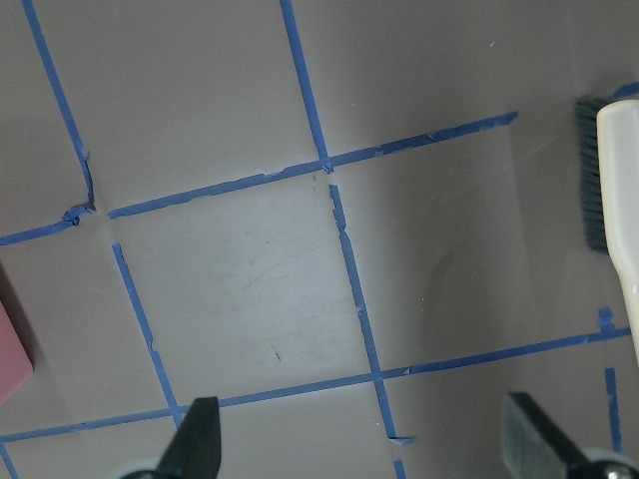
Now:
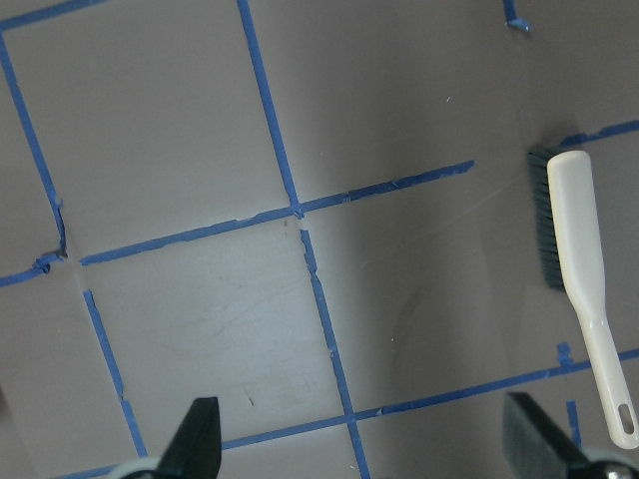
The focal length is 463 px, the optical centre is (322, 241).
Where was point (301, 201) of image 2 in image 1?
[330, 154]
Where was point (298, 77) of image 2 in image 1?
[329, 20]
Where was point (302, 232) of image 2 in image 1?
[331, 187]
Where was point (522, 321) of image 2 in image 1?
[561, 284]
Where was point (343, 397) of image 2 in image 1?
[371, 355]
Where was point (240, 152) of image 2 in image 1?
[267, 102]
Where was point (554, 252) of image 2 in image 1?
[599, 212]
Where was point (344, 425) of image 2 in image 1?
[371, 383]
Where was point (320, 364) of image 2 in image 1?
[348, 322]
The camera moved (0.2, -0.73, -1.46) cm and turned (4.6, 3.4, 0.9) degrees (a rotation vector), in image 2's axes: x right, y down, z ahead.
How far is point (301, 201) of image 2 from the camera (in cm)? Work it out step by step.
Same point in image 1: (330, 154)
Lens distortion: small
Without the rotation = (330, 154) rotated by (-4.6, -3.4, -0.9) degrees = (302, 192)
Parallax in y = 192 − 201 = -9 px, too small to triangulate
Depth by eye ≈ 47.3 cm
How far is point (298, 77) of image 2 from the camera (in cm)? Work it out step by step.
Same point in image 1: (329, 20)
Lens distortion: small
Without the rotation = (329, 20) rotated by (-4.6, -3.4, -0.9) degrees = (299, 64)
Parallax in y = 64 − 77 = -13 px
Pixels from centre = 64 − 241 = -177 px
Depth = (focal length × move down − pixels from centre × move ahead) / parallax = (463 × (-0.73) − (-177) × (-1.46)) / (-13) = (-337.99 − 258.42) / (-13) = -596.41 / (-13) = 45.9 cm
